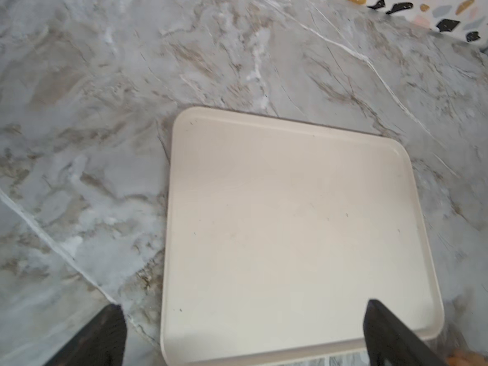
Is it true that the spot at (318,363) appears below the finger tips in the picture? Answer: yes
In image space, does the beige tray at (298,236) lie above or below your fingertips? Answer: above
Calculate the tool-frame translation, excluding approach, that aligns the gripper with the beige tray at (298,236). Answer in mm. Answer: right 67, down 153
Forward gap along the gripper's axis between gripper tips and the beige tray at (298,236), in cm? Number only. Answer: 20.9
